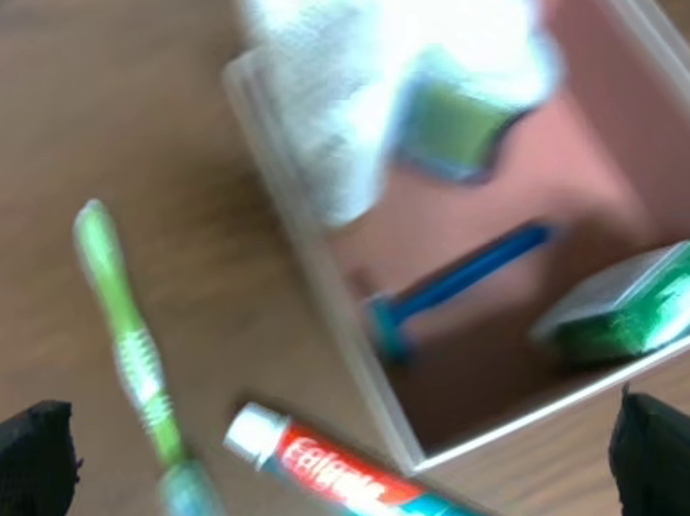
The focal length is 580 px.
Advance the TCP 6 cm along its approach direction: would it remain short of the green toothbrush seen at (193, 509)? Answer in JSON. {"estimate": true}
Calculate the end-effector-frame translation, excluding approach, that aligns the gripper with the green toothbrush. Answer in cm. Answer in JSON. Count right and up as positive. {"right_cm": -6.6, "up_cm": -17.5}
pointing at the Colgate toothpaste: required horizontal and vertical move
Answer in cm. Answer in JSON. Use signs: + is right and up. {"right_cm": 3.4, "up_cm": -16.4}
